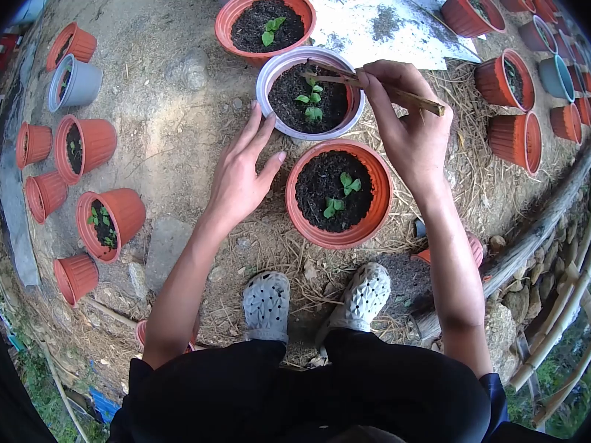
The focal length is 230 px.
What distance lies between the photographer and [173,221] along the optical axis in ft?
1.59

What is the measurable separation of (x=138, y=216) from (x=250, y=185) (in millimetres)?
347

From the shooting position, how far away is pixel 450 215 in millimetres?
216

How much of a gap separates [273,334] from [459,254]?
0.41m

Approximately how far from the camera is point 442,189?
0.683 ft

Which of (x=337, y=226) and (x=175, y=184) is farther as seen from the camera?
(x=175, y=184)

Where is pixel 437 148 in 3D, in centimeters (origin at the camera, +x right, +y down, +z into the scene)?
(13.4, -7.0, 17.7)

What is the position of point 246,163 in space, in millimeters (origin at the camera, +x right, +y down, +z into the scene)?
(-65, -78, 293)

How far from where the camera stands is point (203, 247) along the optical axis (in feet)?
0.95

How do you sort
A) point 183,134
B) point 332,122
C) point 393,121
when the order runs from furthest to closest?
1. point 183,134
2. point 332,122
3. point 393,121

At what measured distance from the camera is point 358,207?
15.88 inches

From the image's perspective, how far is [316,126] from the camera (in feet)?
1.20

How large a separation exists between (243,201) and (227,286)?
12.90 inches

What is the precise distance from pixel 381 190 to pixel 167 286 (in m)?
0.38

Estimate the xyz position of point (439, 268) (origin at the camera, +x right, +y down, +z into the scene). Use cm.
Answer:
(19.7, 6.3, 26.1)

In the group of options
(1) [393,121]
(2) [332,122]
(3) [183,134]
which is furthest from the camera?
(3) [183,134]

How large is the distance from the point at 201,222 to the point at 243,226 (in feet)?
0.69

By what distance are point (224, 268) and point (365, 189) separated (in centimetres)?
37.0

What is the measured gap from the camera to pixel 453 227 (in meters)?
0.22

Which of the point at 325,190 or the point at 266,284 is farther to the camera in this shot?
the point at 266,284

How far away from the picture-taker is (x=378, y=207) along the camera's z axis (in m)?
0.38

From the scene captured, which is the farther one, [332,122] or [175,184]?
[175,184]

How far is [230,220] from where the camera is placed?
298mm
